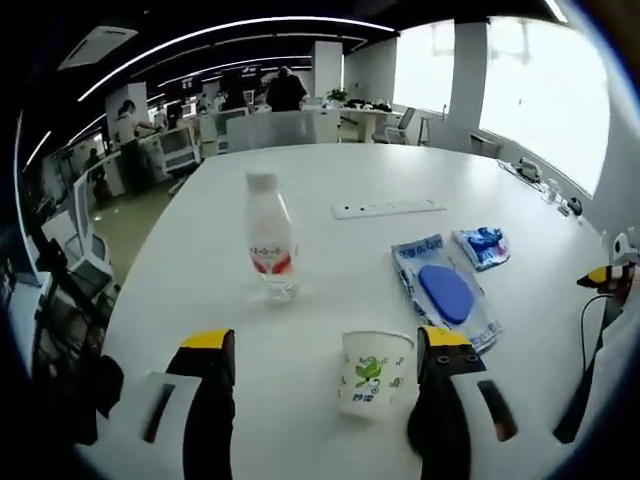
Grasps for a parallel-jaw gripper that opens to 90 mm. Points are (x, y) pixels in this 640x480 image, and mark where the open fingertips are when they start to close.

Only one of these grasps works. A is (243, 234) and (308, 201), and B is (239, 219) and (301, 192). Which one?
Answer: B

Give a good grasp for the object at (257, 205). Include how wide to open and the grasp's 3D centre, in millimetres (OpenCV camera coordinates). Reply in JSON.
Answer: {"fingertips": [[236, 212], [295, 199]], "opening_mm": 55, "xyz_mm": [-54, -28, 182]}

